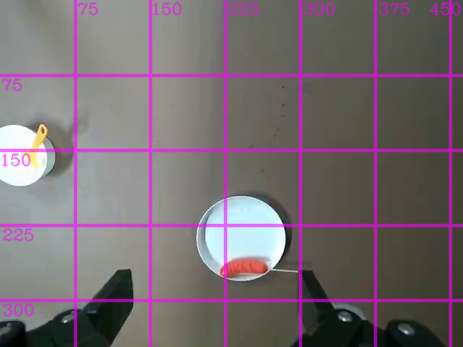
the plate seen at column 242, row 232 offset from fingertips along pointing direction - 424 millimetres
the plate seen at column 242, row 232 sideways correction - 28 millimetres right
